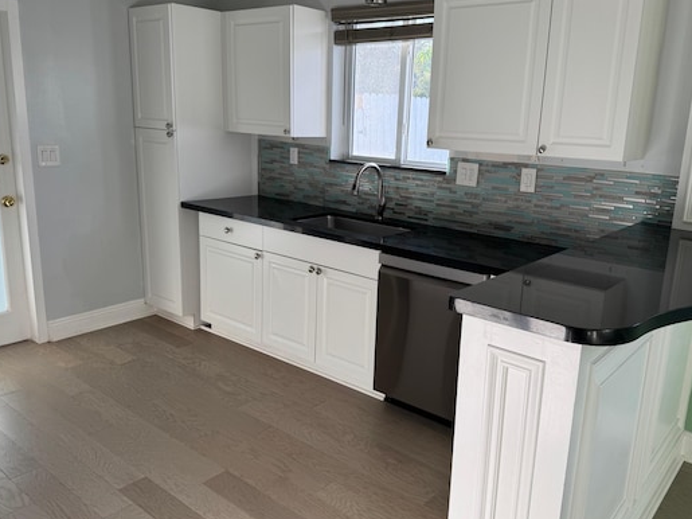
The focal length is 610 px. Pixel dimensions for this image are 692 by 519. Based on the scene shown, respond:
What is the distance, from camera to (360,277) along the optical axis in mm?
2994

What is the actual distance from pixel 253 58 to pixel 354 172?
0.90 meters

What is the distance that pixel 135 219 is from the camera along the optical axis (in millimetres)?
4116

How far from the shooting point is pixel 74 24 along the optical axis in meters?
3.62

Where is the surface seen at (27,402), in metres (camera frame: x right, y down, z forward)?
(-1.56, 0.70, 3.04)

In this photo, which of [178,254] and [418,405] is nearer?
[418,405]

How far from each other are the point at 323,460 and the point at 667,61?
7.33ft

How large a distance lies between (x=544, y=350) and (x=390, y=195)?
2151 mm

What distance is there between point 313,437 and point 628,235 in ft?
5.27

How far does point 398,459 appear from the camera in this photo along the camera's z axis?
2610mm

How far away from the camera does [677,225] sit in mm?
2464

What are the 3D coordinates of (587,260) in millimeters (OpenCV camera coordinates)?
(810, 2, 2005)

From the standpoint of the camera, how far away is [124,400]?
3.09m

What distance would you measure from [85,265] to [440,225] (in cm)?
226

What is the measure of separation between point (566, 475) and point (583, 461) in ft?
0.37

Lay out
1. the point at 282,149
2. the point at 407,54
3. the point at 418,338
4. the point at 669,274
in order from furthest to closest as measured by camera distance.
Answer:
1. the point at 282,149
2. the point at 407,54
3. the point at 418,338
4. the point at 669,274

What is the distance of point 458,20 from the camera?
269 cm

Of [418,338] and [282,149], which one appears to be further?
[282,149]

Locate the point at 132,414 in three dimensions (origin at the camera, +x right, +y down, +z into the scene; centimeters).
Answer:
(-102, 74, 295)

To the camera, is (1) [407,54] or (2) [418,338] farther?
(1) [407,54]

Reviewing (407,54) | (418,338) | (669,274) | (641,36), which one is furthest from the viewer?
(407,54)

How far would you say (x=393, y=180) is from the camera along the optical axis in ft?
11.4

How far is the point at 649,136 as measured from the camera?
102 inches
